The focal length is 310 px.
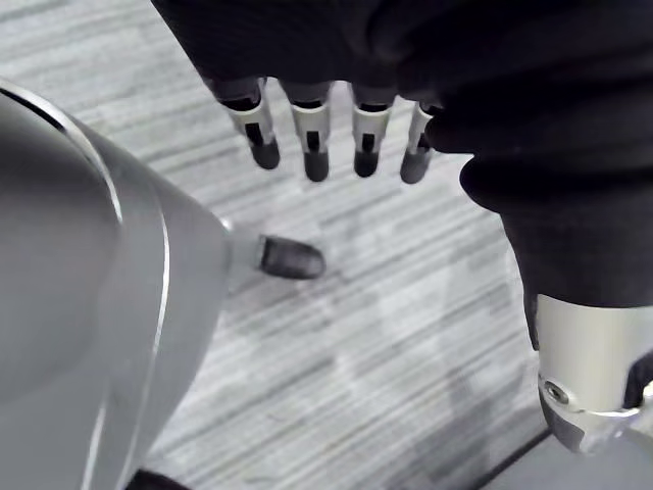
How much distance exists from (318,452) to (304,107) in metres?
0.589

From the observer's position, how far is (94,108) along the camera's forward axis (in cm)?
48.8

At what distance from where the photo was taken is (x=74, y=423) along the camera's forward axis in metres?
0.106

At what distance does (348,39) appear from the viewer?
6.8 centimetres

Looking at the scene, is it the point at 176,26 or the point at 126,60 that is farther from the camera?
the point at 126,60

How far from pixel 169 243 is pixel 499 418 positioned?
727 mm

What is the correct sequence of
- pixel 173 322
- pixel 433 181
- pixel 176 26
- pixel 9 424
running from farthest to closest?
pixel 433 181, pixel 173 322, pixel 9 424, pixel 176 26

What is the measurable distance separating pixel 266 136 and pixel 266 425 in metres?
0.526

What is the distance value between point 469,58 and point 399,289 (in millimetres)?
572

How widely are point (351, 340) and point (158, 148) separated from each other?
1.557ft

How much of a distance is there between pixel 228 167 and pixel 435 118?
53.3 cm

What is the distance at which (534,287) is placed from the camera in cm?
6.4

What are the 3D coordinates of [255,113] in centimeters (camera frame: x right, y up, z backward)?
(-3.2, 5.6, -12.4)

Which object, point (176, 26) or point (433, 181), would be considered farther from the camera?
point (433, 181)

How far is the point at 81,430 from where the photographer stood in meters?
0.107

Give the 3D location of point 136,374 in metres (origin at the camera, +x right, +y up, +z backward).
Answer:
(-0.081, -0.049, -0.125)

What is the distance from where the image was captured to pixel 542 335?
0.066 meters

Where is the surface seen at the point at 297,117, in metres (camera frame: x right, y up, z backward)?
(-0.017, 0.062, -0.142)

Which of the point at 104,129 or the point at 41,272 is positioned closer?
the point at 41,272

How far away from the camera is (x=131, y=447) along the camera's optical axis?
122mm

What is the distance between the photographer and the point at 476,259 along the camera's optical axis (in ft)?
2.127

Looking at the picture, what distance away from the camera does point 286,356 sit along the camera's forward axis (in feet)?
1.787

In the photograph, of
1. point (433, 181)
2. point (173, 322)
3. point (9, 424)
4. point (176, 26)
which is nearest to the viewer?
point (176, 26)
